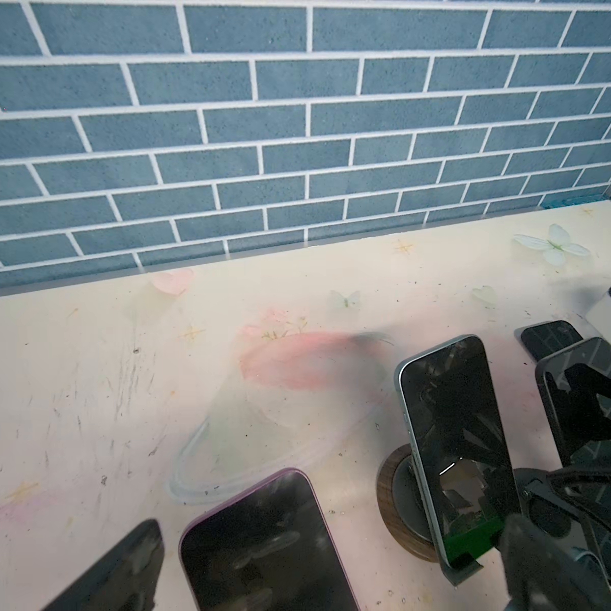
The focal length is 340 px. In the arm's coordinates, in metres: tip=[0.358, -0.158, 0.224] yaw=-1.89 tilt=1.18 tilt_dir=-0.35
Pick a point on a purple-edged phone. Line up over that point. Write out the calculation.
Purple-edged phone: pixel (258, 556)
Spot straight below the gripper: (309, 591)
Error right in the picture ≈ -0.027 m
Error up in the picture ≈ 0.013 m
Picture right, in the arm's axes = (cos(yaw), sin(yaw)) = (cos(-1.89), sin(-1.89)) = (-0.314, -0.949)
Picture up, in the arm's axes = (-sin(yaw), cos(yaw)) = (0.949, -0.314)
Move = error right × picture right + error up × picture up = -0.027 × (-0.314, -0.949) + 0.013 × (0.949, -0.314) = (0.021, 0.022) m
Target = tip + move = (0.358, -0.158) + (0.021, 0.022) = (0.379, -0.136) m
Distance to move = √(0.021² + 0.022²) = 0.030 m
Already lined up (within 0.02 m)? 0.030 ≥ 0.02, so no
